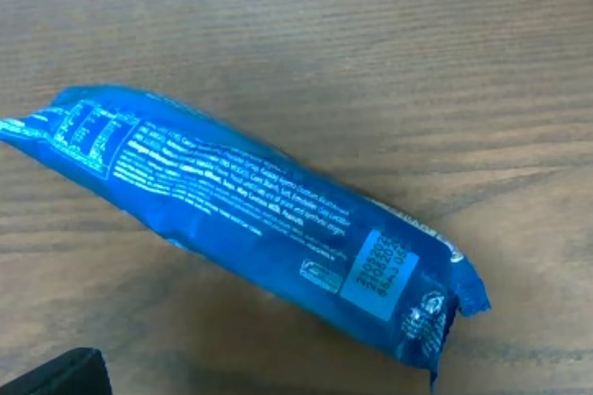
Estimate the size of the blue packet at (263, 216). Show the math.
True size ≈ 15.7 cm
Endpoints: (49, 105), (455, 315)
Size in the image = √((455 - 49)² + (315 - 105)²) = 457 px
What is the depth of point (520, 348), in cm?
19.2
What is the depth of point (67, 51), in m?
0.245
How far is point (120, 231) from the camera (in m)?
0.209
